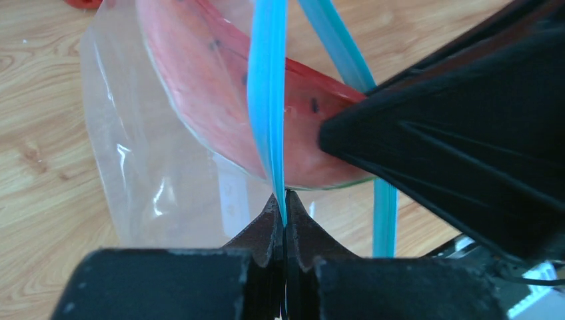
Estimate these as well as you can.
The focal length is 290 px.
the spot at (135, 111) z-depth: 11.8 in
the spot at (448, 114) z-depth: 3.1 in
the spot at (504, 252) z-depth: 3.3 in
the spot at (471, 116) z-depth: 3.0 in
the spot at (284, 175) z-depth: 4.8 in
